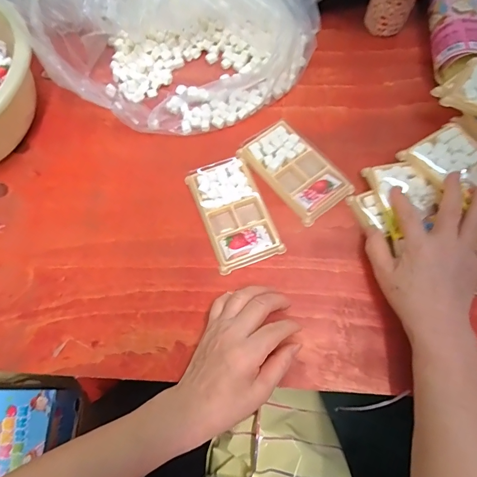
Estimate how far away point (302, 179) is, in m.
0.426
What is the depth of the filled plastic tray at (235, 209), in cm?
41.7
